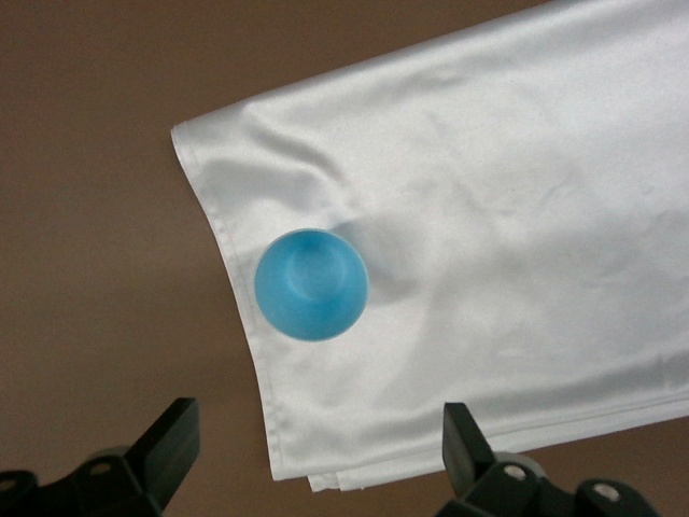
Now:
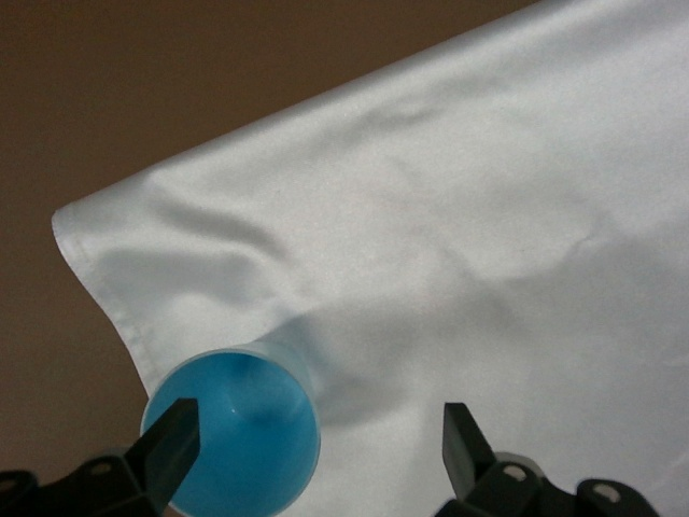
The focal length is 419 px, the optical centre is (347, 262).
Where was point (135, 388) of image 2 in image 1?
[218, 265]
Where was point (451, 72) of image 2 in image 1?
[478, 50]
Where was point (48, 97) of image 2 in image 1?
[167, 37]
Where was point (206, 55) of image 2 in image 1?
[293, 16]
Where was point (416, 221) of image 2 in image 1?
[439, 160]
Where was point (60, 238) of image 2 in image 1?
[178, 147]
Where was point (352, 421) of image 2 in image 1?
[377, 301]
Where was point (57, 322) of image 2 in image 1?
[163, 212]
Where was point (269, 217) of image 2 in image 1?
[331, 146]
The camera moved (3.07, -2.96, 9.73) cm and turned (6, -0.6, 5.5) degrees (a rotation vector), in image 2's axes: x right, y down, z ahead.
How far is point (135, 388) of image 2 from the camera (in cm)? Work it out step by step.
Same point in image 1: (218, 265)
Lens distortion: small
Corrected for the turn = (218, 265) rotated by (-6, 0.6, -5.5) degrees = (225, 321)
Shift in x = 225 − 135 = 90 px
Pixels from centre = 225 − 347 = -122 px
Depth = (focal length × move right − pixels from centre × move ahead) / shift = (419 × 3.07 − (-122) × 9.73) / 90 = (1286.33 − (-1187.06)) / 90 = 2473.39 / 90 = 27.5 cm
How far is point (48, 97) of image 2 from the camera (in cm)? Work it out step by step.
Same point in image 1: (167, 37)
Lens distortion: small
Corrected for the turn = (167, 37) rotated by (-6, 0.6, -5.5) degrees = (163, 108)
Shift in x = 163 − 48 = 115 px
Pixels from centre = 163 − 347 = -184 px
Depth = (focal length × move right − pixels from centre × move ahead) / shift = (419 × 3.07 − (-184) × 9.73) / 115 = (1286.33 − (-1790.32)) / 115 = 3076.65 / 115 = 26.8 cm
